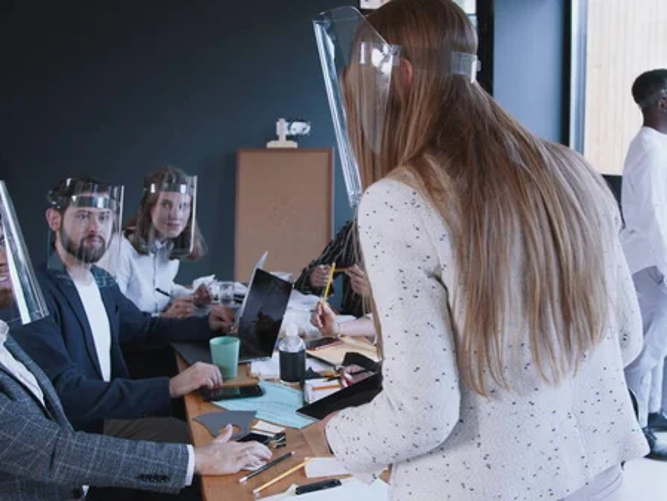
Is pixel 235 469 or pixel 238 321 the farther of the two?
pixel 238 321

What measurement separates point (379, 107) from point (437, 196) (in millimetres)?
193

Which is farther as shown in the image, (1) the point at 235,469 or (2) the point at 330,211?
(2) the point at 330,211

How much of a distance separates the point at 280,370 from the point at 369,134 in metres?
1.20

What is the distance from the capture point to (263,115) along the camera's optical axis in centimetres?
523

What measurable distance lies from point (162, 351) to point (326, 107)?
290 centimetres

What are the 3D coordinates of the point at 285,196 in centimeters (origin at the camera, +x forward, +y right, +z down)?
(512, -31, -35)

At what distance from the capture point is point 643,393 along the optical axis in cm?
332

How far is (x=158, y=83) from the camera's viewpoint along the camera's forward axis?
5061mm

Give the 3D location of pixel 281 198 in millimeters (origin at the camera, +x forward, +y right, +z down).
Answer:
(5111, -342, -343)

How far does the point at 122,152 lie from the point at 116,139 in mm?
92

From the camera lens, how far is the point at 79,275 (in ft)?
7.33

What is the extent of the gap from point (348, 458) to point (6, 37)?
4595 mm

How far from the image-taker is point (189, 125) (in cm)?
514

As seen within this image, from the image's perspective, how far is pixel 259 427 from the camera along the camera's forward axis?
1.75 metres

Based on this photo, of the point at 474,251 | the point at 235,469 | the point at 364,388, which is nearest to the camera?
the point at 474,251

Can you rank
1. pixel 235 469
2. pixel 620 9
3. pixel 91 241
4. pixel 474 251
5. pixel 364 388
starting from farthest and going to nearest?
pixel 620 9
pixel 91 241
pixel 364 388
pixel 235 469
pixel 474 251

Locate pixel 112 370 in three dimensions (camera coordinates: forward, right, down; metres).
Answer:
(2.39, -0.68, 0.37)

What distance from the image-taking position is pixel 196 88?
512cm

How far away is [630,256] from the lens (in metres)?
3.31

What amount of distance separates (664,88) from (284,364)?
7.22 ft

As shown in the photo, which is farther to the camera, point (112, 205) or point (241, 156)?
point (241, 156)

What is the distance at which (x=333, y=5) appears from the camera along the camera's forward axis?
17.3ft
